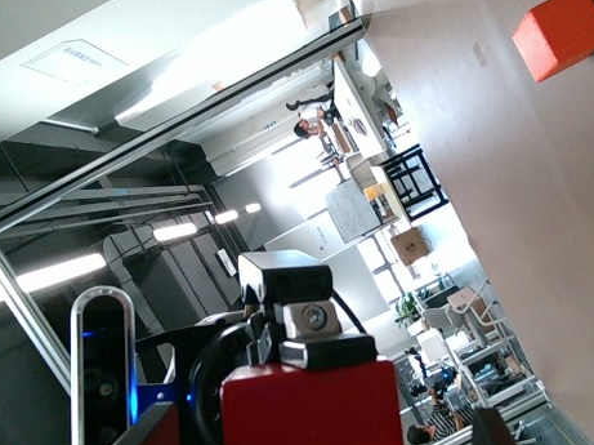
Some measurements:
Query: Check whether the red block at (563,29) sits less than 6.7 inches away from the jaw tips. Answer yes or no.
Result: no
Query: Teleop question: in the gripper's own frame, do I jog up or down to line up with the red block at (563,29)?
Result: up
